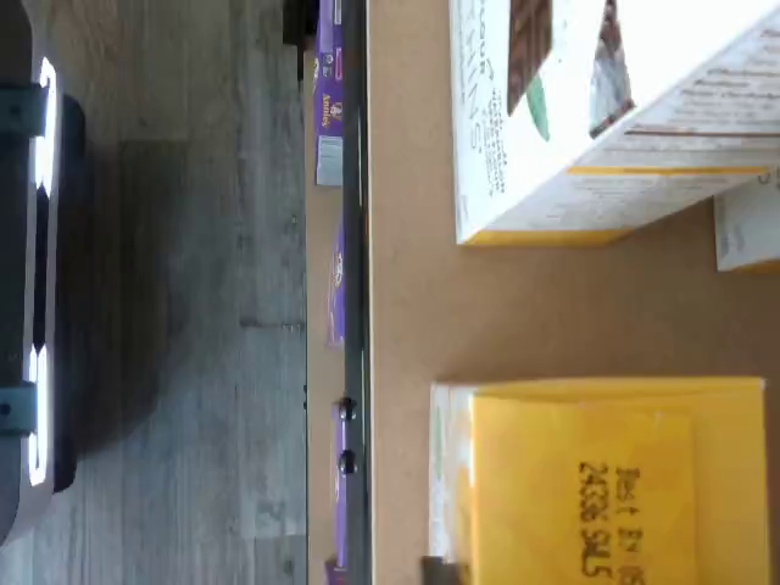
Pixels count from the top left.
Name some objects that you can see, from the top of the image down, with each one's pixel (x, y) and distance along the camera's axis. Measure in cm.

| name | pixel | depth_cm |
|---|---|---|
| purple box | [328, 93] | 71.7 |
| purple box | [336, 290] | 74.3 |

